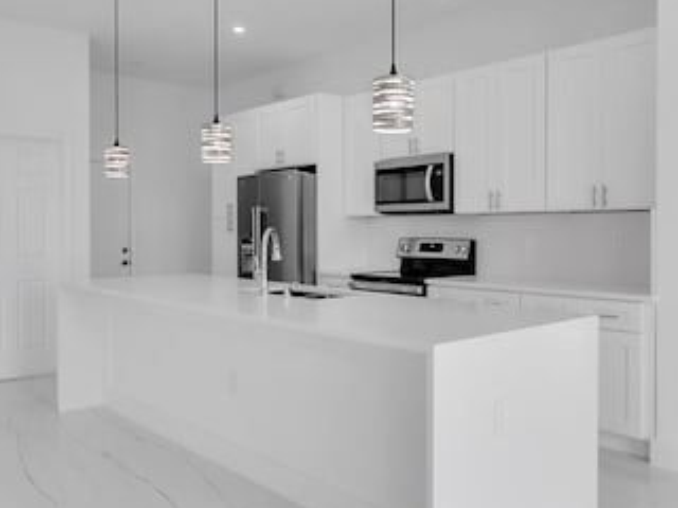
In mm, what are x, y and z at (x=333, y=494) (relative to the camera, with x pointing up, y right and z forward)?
(-977, -21, 2911)

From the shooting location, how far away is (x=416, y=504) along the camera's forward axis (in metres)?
2.59

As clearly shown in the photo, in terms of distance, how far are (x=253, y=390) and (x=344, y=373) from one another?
69 cm

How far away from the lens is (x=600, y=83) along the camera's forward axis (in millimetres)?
4053

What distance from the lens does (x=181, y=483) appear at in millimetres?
3301

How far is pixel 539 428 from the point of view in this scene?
251 centimetres

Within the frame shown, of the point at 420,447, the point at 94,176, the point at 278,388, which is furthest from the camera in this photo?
the point at 94,176

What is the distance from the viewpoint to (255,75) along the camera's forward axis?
740 centimetres

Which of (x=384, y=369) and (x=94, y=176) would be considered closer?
(x=384, y=369)

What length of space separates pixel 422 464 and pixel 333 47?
4.61 m

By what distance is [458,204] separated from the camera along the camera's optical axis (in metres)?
4.91

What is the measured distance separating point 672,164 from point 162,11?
369cm

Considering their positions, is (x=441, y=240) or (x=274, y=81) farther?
(x=274, y=81)

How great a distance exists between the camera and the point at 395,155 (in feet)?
17.7

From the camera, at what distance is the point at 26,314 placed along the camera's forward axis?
5643 mm

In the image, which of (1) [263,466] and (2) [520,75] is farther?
(2) [520,75]

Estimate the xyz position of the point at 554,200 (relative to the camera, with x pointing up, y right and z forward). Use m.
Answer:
(0.33, 1.32, 4.34)

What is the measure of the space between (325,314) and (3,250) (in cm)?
374

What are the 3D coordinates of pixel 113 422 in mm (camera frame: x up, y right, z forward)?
(-1018, -1364, 4324)

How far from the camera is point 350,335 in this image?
2.32 m

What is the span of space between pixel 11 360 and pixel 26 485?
2.59 meters

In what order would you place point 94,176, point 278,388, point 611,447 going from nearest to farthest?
point 278,388 < point 611,447 < point 94,176

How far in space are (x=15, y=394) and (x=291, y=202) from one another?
2.46 metres
